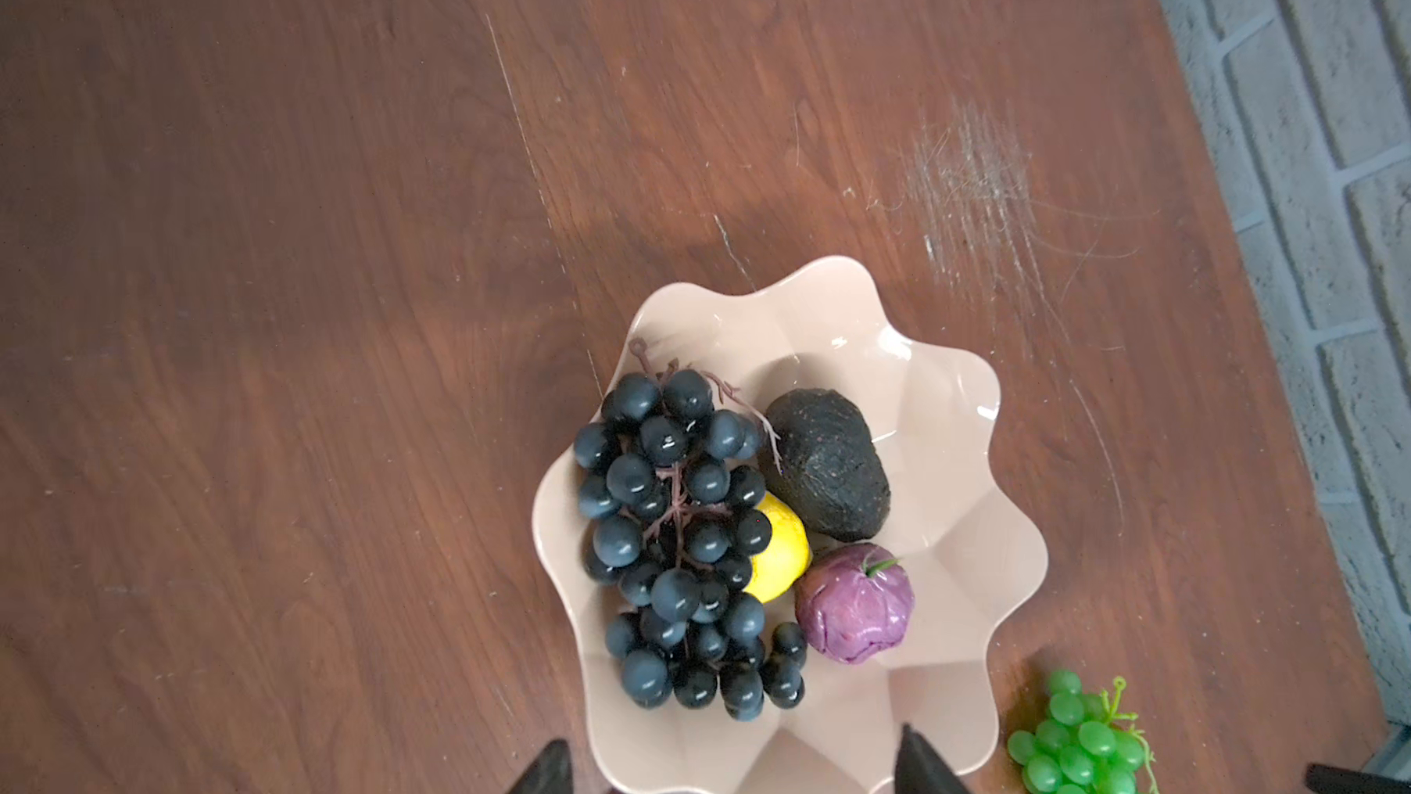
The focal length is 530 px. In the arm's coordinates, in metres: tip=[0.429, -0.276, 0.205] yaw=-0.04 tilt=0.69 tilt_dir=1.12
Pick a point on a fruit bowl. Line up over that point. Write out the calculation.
Fruit bowl: at (794, 767)
Where the gripper would land: (637, 647)
Gap right in the picture ≈ 0.078 m
Gap up in the picture ≈ -0.060 m
Picture right, in the arm's axes = (cos(yaw), sin(yaw)) = (cos(-0.04), sin(-0.04)) = (0.999, -0.040)
Picture up, in the arm's axes = (-sin(yaw), cos(yaw)) = (0.040, 0.999)
Move = gap right × picture right + gap up × picture up = 0.078 × (0.999, -0.040) + (-0.060) × (0.040, 0.999) = (0.076, -0.063) m
New position = tip + move = (0.429, -0.276) + (0.076, -0.063) = (0.505, -0.339) m
Length of the move = √(0.076² + (-0.063)²) = 0.099 m
Lined up already (within 0.02 m)? 0.099 ≥ 0.02, so no
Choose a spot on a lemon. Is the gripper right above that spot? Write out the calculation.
Lemon: at (778, 565)
Where the gripper would land: (637, 647)
Gap right in the picture ≈ 0.067 m
Gap up in the picture ≈ 0.028 m
Picture right, in the arm's axes = (cos(yaw), sin(yaw)) = (cos(-0.04), sin(-0.04)) = (0.999, -0.040)
Picture up, in the arm's axes = (-sin(yaw), cos(yaw)) = (0.040, 0.999)
Move = gap right × picture right + gap up × picture up = 0.067 × (0.999, -0.040) + 0.028 × (0.040, 0.999) = (0.068, 0.025) m
New position = tip + move = (0.429, -0.276) + (0.068, 0.025) = (0.497, -0.251) m
Length of the move = √(0.068² + 0.025²) = 0.072 m
Lined up (within 0.02 m)? 0.072 ≥ 0.02, so no
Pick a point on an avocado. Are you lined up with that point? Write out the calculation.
Avocado: at (831, 484)
Where the gripper would land: (637, 647)
Gap right in the picture ≈ 0.094 m
Gap up in the picture ≈ 0.063 m
Picture right, in the arm's axes = (cos(yaw), sin(yaw)) = (cos(-0.04), sin(-0.04)) = (0.999, -0.040)
Picture up, in the arm's axes = (-sin(yaw), cos(yaw)) = (0.040, 0.999)
Move = gap right × picture right + gap up × picture up = 0.094 × (0.999, -0.040) + 0.063 × (0.040, 0.999) = (0.096, 0.059) m
New position = tip + move = (0.429, -0.276) + (0.096, 0.059) = (0.525, -0.217) m
Length of the move = √(0.096² + 0.059²) = 0.113 m
Lined up (within 0.02 m)? 0.113 ≥ 0.02, so no
